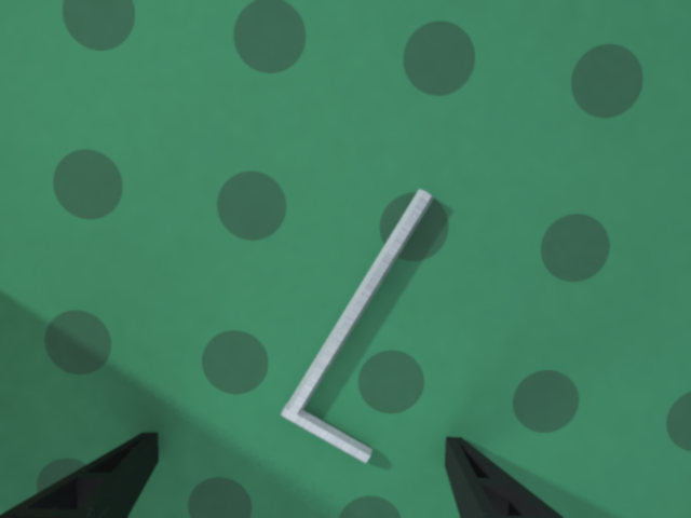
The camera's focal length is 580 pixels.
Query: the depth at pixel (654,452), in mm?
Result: 165 mm
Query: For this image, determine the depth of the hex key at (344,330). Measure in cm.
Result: 15.6 cm
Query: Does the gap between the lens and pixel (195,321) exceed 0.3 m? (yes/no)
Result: No
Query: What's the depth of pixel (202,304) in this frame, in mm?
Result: 159 mm
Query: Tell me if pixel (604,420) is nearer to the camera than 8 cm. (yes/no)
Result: No
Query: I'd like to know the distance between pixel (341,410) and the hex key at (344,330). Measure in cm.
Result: 2.5 cm
